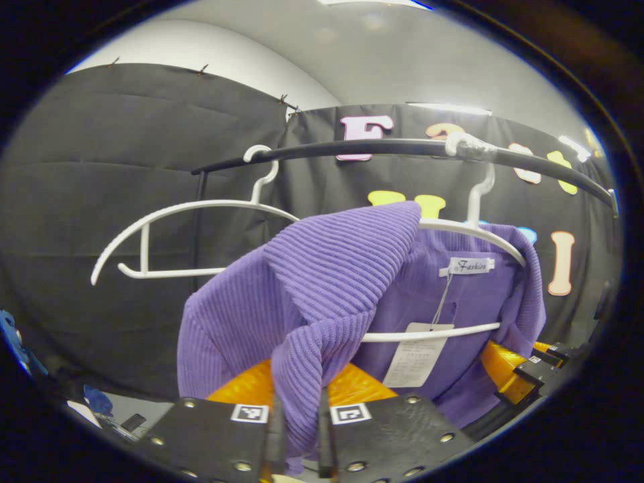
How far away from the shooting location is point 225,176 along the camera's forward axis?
928 millimetres

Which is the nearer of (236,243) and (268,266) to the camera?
(268,266)

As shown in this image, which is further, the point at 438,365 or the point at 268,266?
the point at 438,365

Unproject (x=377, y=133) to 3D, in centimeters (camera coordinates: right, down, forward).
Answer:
(31.4, -65.2, 98.5)

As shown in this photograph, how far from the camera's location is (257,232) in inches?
41.99

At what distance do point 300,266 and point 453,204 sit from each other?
3.204 feet

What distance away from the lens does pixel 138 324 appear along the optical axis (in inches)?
23.64

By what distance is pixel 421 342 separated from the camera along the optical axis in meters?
0.141

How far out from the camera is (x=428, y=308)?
0.462 feet

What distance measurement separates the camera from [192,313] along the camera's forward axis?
0.362 feet

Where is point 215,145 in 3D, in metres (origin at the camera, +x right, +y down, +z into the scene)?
(-0.516, -0.549, 0.869)

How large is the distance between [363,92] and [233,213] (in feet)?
9.124

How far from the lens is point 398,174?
36.99 inches

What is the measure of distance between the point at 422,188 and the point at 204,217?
3.346 ft

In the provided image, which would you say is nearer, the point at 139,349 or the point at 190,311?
the point at 190,311

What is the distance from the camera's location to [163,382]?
66.3 cm

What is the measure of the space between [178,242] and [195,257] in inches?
19.15
